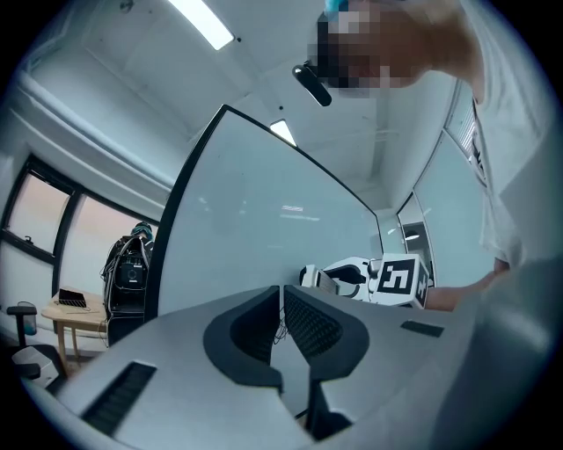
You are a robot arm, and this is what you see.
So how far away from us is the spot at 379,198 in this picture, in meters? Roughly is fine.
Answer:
about 2.62 meters
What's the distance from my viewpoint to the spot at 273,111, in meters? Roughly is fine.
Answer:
about 1.51 meters
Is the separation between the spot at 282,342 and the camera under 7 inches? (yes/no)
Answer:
no
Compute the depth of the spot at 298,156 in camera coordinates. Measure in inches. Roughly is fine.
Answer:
about 17 inches
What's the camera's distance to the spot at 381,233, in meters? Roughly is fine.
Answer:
about 2.41 meters
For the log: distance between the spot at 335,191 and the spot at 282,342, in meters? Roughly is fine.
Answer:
about 0.56 meters
